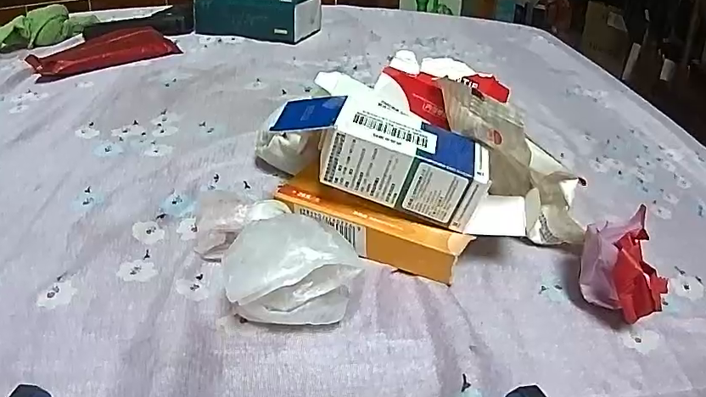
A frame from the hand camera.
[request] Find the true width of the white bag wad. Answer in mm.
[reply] 55
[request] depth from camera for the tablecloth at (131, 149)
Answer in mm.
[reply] 377
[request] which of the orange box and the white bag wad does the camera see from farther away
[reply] orange box
